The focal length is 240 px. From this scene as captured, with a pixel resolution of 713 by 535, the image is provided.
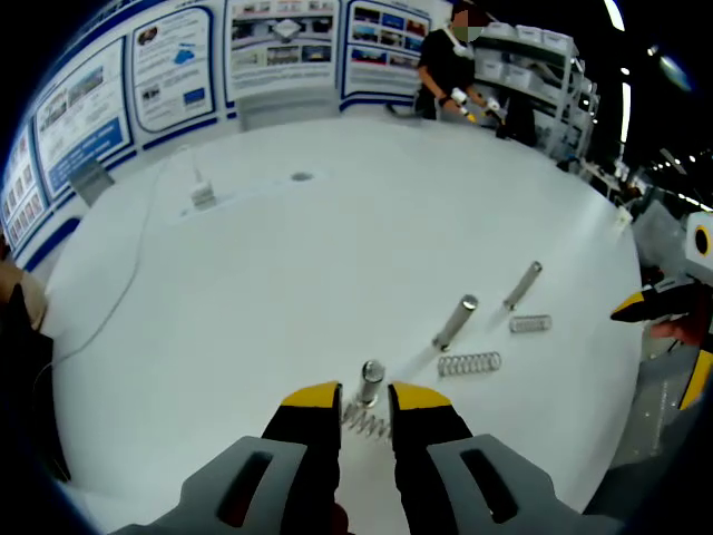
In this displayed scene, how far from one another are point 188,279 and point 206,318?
0.064 meters

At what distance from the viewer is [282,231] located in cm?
26.8

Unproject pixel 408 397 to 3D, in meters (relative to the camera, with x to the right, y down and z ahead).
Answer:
(0.020, 0.051, 0.085)

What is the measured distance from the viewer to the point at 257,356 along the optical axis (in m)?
0.161

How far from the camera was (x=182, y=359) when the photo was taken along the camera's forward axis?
14.7 cm

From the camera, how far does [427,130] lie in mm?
782

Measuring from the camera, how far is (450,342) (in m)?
0.171

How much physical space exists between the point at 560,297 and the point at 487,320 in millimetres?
138

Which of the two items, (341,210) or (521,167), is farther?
(521,167)

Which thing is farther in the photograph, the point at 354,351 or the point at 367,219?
the point at 367,219

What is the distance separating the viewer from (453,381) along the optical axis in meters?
0.155

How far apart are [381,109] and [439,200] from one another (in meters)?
2.223

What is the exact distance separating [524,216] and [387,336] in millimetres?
358

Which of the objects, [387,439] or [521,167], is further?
[521,167]

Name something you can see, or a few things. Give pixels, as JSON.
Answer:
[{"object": "person", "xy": [451, 67]}]

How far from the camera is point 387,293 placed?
8.34 inches

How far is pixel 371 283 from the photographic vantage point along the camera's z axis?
8.66 inches

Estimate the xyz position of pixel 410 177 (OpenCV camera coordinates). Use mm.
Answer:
(92, -173, 400)
